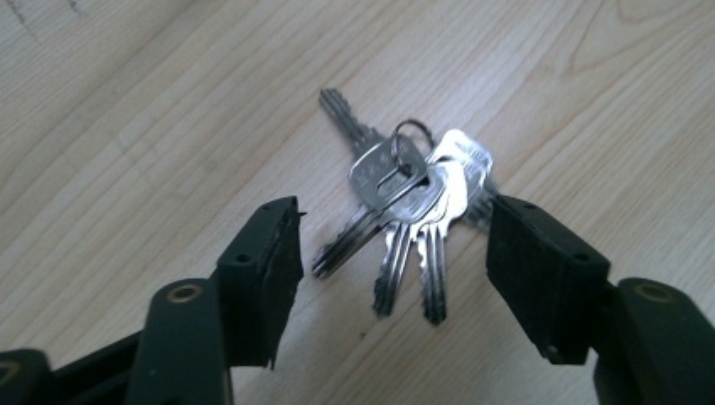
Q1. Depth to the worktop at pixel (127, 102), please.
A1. 5.5 inches

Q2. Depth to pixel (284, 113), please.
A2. 5.3 inches

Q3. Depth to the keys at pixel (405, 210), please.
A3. 4.8 inches

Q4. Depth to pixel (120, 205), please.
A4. 5.2 inches

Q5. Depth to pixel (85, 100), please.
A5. 5.6 inches

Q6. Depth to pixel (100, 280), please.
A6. 5.0 inches

